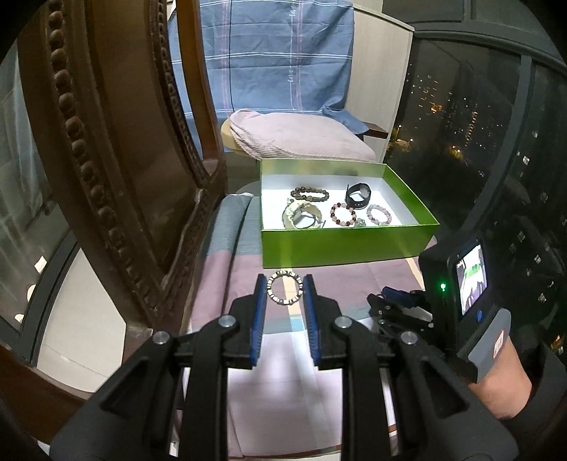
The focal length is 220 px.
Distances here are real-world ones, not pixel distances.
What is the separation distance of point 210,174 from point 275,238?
133mm

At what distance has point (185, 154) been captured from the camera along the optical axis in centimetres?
21.8

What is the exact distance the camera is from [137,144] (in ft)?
0.427

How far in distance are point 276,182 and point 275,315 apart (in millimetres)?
271

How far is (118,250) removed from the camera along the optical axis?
10.5cm

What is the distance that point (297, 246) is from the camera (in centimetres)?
27.3

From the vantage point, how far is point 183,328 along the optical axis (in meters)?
0.175

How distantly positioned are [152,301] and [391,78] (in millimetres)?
1348

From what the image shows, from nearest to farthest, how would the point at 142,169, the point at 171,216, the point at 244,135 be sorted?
the point at 142,169
the point at 171,216
the point at 244,135

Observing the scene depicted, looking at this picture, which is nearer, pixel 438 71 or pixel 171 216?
pixel 171 216

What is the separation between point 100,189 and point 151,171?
6.6 cm

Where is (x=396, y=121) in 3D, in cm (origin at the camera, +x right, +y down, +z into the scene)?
(67.8, -62.1, 107.1)

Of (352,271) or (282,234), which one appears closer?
(282,234)

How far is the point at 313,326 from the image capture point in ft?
0.250

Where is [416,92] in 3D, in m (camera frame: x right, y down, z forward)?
(0.739, -0.739, 0.868)

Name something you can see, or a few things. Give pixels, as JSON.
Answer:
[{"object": "brown bead bracelet", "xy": [309, 194]}, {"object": "beaded metal ring", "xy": [284, 292]}, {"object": "black band", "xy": [359, 194]}, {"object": "red bead bracelet", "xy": [343, 215]}]

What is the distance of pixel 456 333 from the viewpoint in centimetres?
10.5

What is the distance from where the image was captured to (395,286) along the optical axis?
0.283 metres
